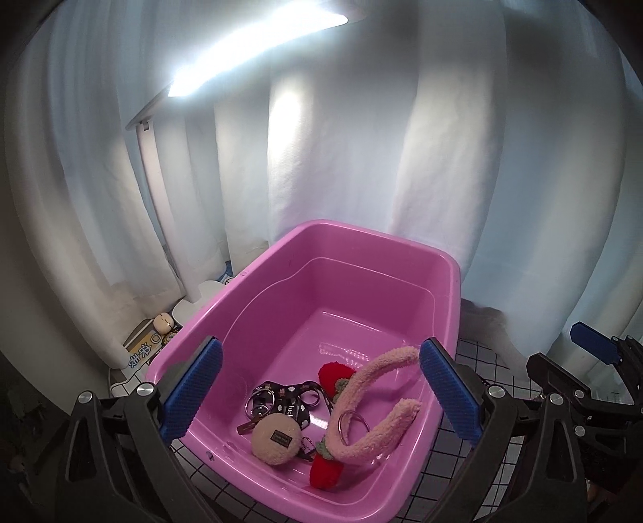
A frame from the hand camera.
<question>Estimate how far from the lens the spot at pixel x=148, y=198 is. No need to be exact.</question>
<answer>Looks like 34 cm.</answer>
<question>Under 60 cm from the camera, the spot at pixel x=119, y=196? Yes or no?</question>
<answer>Yes.</answer>
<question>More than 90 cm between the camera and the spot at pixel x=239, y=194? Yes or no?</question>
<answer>No.</answer>
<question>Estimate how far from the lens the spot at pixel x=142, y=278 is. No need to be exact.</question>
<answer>Estimated at 40 cm.</answer>
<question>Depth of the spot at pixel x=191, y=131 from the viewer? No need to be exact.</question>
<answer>It's roughly 37 cm from the lens.</answer>
